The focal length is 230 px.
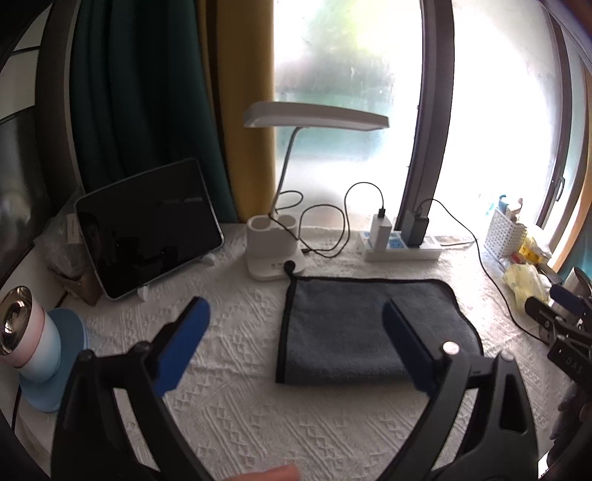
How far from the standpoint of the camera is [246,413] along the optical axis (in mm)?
195

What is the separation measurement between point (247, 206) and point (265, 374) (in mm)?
334

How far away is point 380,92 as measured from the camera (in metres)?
0.44

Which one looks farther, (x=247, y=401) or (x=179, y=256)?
(x=179, y=256)

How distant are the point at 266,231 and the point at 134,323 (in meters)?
0.27

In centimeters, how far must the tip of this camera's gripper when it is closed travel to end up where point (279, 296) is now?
22.4

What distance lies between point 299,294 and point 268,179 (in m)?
0.23

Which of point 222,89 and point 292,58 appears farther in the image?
point 292,58

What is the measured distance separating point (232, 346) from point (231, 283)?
120 millimetres

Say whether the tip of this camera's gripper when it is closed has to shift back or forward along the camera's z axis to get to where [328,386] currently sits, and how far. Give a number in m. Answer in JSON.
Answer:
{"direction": "forward", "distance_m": 0.096}

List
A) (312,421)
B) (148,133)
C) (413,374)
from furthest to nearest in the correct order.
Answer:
(148,133) > (312,421) > (413,374)

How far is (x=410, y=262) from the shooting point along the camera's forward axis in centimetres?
42.5

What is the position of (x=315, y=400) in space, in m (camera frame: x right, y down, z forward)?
(0.024, 0.184, 0.212)

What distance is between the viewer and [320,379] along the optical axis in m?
0.22

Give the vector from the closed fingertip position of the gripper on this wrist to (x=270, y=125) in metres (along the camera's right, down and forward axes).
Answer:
(-0.022, -0.141, 0.061)

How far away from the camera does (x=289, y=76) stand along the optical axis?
0.43 metres

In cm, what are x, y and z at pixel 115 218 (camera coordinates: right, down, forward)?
(-29.0, -3.6, 28.3)

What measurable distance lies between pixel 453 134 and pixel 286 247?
1.777ft

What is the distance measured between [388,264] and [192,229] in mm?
377

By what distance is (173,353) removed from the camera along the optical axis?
0.07 meters

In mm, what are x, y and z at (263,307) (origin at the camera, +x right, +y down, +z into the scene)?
(-45, 101, 328)

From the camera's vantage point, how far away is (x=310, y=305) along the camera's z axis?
1.070ft

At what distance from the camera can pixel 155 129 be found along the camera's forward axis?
1.174 feet

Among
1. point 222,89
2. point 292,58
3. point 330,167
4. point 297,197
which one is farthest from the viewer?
point 297,197

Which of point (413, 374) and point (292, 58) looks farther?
point (292, 58)

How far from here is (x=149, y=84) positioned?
292 mm

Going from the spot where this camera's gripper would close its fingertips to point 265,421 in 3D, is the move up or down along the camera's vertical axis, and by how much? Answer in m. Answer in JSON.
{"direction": "down", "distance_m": 0.164}
